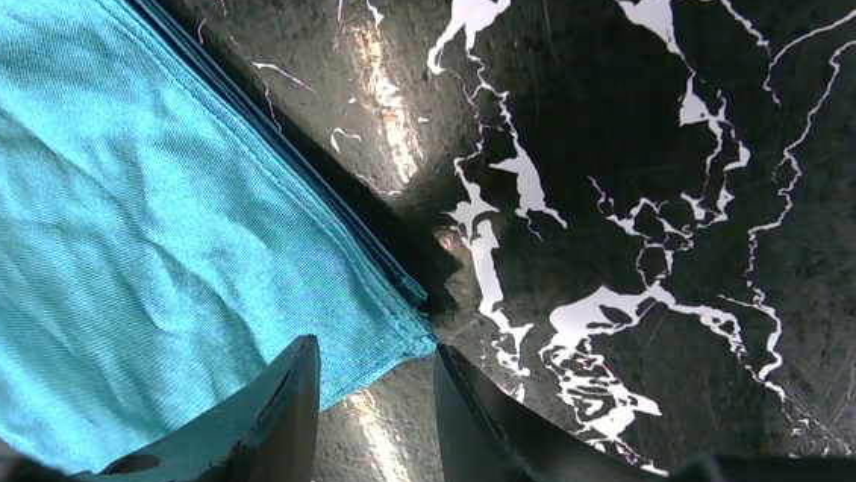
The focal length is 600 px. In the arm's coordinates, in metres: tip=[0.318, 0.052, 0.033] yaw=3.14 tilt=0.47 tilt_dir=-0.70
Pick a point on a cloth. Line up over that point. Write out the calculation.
Cloth: at (114, 241)
Where the gripper would land: (398, 310)
Offset right in the picture ≈ -0.100 m
Offset up in the picture ≈ 0.002 m
Picture right, in the arm's axes = (cos(yaw), sin(yaw)) = (cos(3.14), sin(3.14)) = (-1.000, 0.002)
Picture up, in the arm's axes = (-sin(yaw), cos(yaw)) = (-0.002, -1.000)
Move = offset right × picture right + offset up × picture up = -0.100 × (-1.000, 0.002) + 0.002 × (-0.002, -1.000) = (0.100, -0.002) m
New position = tip + move = (0.318, 0.052) + (0.100, -0.002) = (0.418, 0.050) m
Distance to move = √(0.100² + (-0.002)²) = 0.100 m
Already lined up (within 0.02 m)? 0.100 ≥ 0.02, so no
